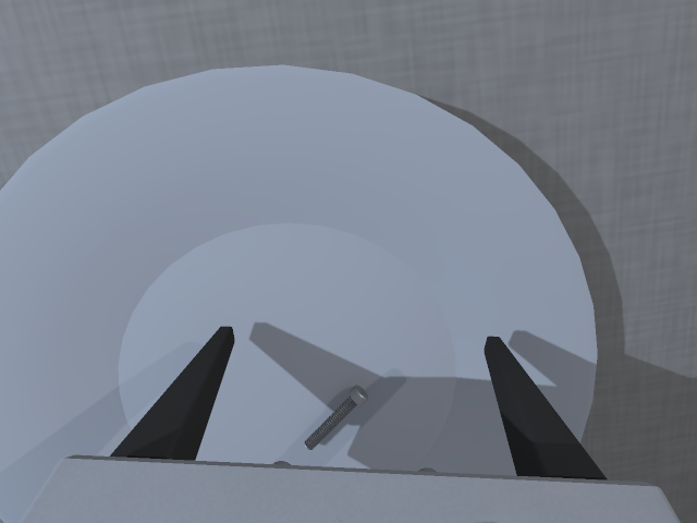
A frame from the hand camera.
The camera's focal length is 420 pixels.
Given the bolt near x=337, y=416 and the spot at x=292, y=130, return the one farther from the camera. bolt near x=337, y=416
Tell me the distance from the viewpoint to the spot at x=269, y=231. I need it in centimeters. 15.8
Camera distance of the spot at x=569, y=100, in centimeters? 15.8
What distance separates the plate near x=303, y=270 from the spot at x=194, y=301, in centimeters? 4.4
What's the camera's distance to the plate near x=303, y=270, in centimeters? 16.3
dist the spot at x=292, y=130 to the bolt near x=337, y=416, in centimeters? 11.6
